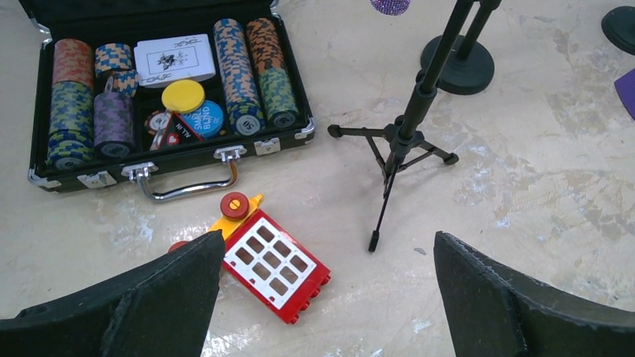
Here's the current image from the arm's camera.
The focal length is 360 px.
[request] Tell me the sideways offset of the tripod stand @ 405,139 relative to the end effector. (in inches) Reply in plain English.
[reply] With respect to the gripper tips, the lateral displacement of the tripod stand @ 405,139 is 2.5 inches to the right.
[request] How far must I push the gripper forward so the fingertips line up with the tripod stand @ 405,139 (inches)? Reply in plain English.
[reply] In the pointing direction, the distance still to close between the jaws and the tripod stand @ 405,139 is 7.1 inches.
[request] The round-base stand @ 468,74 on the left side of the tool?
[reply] Nope.
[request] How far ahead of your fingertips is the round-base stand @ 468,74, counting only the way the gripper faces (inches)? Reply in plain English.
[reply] The approach-axis offset between the TCP and the round-base stand @ 468,74 is 14.6 inches.
